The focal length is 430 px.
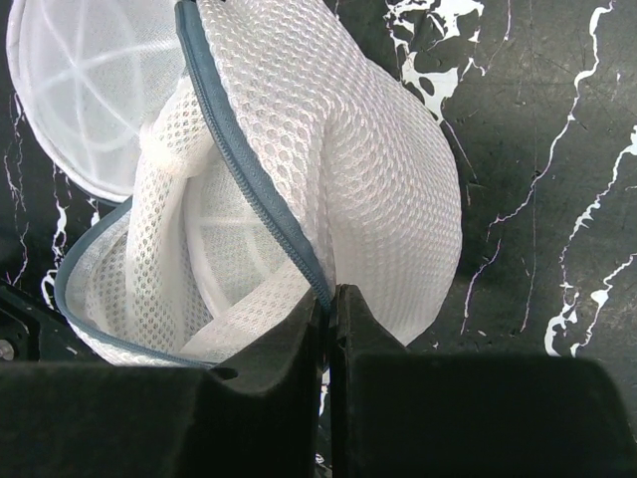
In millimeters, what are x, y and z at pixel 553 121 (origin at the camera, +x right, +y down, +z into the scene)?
(102, -51, 179)

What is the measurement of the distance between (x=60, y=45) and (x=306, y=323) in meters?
0.253

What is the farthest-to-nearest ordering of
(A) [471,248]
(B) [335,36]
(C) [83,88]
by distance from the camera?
(C) [83,88]
(A) [471,248]
(B) [335,36]

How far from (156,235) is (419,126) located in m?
0.114

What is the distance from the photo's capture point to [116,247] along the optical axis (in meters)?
0.185

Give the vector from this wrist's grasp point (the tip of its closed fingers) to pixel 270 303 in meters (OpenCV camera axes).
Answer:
(-0.021, 0.005, 0.009)

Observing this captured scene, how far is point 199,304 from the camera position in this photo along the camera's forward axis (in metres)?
0.197

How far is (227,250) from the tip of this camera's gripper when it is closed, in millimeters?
73

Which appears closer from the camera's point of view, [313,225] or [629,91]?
[313,225]

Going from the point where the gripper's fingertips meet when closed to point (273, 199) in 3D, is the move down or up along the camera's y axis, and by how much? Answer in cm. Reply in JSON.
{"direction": "up", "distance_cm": 2.8}

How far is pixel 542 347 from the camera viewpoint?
20.3 cm

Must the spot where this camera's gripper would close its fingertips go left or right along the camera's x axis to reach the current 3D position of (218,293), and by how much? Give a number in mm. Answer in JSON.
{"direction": "left", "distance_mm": 49}

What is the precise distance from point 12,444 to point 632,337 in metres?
0.227

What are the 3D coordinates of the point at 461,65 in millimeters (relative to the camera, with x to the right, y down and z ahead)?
(65, -78, 190)

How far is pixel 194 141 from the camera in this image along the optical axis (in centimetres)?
17.4

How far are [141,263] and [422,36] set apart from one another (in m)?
0.158

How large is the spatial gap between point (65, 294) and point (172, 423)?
16.8cm

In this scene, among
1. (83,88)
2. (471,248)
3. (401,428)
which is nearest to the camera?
(401,428)

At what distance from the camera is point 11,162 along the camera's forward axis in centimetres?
33.5

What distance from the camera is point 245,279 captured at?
0.203m

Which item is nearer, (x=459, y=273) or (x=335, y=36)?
(x=335, y=36)

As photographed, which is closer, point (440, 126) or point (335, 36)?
point (335, 36)

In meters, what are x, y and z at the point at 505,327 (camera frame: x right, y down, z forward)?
(0.094, 0.044, 0.208)

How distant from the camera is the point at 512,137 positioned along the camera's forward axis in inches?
7.40

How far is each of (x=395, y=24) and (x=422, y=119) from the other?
59mm

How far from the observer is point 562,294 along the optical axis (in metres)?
0.193

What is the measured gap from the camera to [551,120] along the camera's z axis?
0.589 ft
